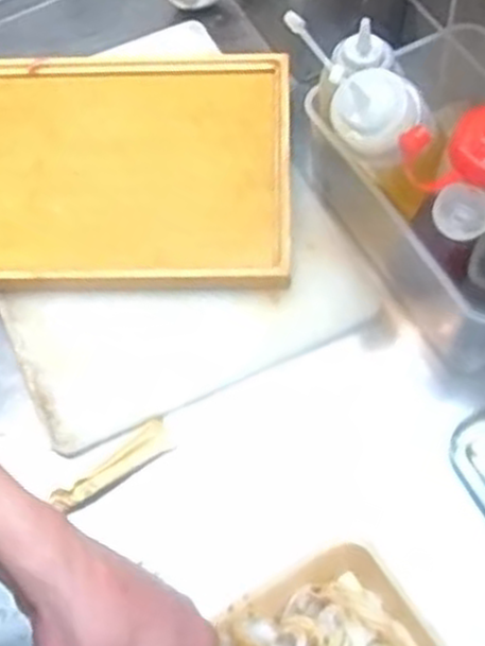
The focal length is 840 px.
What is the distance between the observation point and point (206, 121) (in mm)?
827

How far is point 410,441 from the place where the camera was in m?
0.783

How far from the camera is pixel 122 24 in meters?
0.955

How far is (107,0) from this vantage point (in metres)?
0.981

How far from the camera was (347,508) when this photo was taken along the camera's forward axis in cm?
77.4

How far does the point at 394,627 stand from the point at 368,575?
0.130 feet

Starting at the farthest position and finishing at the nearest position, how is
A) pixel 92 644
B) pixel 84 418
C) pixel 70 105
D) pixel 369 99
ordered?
pixel 70 105
pixel 84 418
pixel 369 99
pixel 92 644

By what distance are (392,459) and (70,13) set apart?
0.628m

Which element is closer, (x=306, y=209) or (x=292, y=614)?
(x=292, y=614)

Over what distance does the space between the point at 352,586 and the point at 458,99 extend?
1.621 ft

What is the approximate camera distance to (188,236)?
0.760m

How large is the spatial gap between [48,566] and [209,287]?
0.377 m

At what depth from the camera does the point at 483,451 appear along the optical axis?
676 mm

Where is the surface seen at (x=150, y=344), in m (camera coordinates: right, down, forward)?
(-0.080, 0.018, 0.728)

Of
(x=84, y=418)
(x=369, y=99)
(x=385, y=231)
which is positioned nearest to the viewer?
(x=369, y=99)

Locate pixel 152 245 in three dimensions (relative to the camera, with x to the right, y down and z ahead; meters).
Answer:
(-0.081, -0.070, 0.753)

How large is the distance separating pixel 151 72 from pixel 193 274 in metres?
0.256

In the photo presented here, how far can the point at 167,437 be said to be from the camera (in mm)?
697

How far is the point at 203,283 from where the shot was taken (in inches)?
29.04

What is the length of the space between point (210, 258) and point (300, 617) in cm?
30.6

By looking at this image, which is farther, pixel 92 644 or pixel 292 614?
pixel 292 614

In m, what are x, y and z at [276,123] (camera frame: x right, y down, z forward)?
(0.033, -0.197, 0.822)

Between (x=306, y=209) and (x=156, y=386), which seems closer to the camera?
(x=156, y=386)
